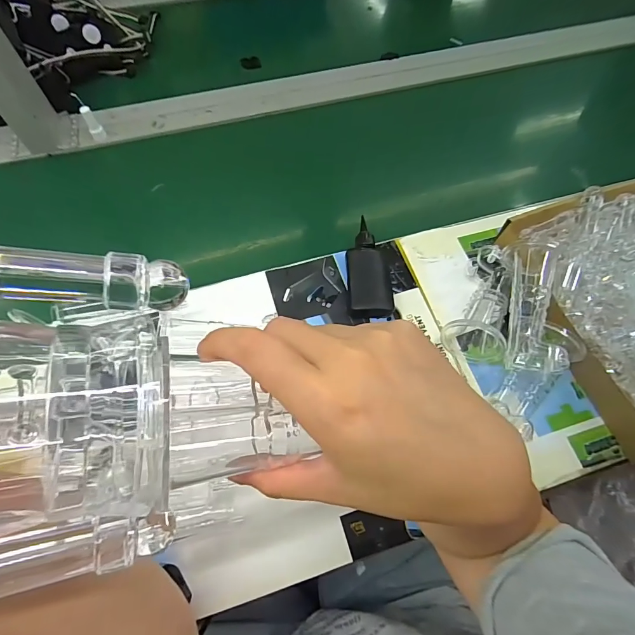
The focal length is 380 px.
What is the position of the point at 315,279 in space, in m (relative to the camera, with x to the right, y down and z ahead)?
(-0.002, -0.050, 0.489)

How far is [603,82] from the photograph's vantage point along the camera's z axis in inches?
33.40

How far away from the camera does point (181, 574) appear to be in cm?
34.9

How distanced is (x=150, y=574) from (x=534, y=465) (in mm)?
387

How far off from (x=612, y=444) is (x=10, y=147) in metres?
0.924

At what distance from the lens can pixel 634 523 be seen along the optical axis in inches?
23.97

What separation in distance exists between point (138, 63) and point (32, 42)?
0.157 m

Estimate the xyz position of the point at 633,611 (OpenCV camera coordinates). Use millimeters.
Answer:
(184, 172, 220)

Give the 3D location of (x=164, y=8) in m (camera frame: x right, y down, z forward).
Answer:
(-0.308, -0.621, 0.757)

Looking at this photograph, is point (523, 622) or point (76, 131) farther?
point (76, 131)

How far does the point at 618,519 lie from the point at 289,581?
0.585 meters

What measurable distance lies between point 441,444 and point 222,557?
0.298 m

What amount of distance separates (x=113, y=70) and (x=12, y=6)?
150 mm

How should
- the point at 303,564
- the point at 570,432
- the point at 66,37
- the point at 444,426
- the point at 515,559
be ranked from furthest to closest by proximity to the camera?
the point at 66,37 → the point at 570,432 → the point at 303,564 → the point at 515,559 → the point at 444,426

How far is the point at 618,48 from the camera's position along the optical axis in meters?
0.723

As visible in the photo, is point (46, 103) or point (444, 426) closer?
point (444, 426)

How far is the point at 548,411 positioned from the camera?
1.363 feet

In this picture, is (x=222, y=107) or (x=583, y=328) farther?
(x=222, y=107)

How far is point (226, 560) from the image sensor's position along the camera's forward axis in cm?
35.7

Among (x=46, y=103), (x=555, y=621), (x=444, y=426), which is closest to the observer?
(x=444, y=426)

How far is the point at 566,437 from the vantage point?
1.352 feet

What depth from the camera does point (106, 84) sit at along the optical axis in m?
0.685

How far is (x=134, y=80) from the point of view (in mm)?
704
